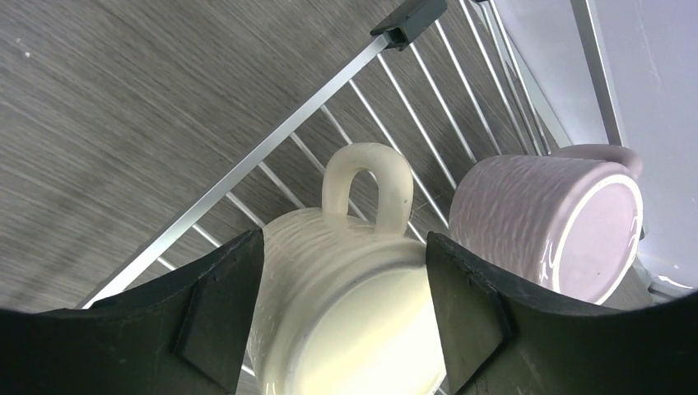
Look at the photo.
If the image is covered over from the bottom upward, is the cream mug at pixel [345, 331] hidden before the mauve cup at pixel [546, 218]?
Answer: yes
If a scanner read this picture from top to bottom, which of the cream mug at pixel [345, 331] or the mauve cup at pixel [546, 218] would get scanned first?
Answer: the mauve cup
